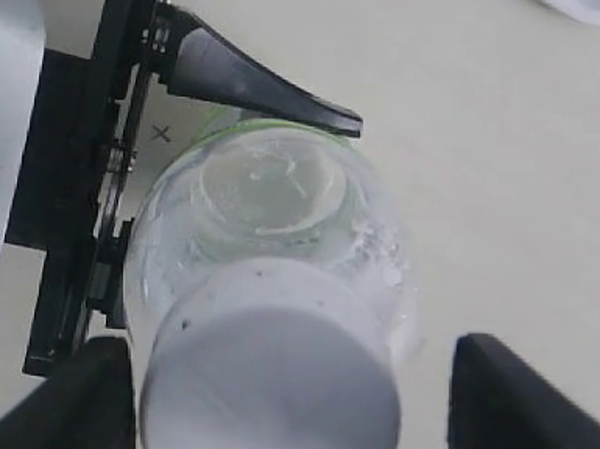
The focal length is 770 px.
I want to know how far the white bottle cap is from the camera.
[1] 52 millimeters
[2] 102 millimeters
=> 2
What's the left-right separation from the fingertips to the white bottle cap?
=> 4 millimeters to the left
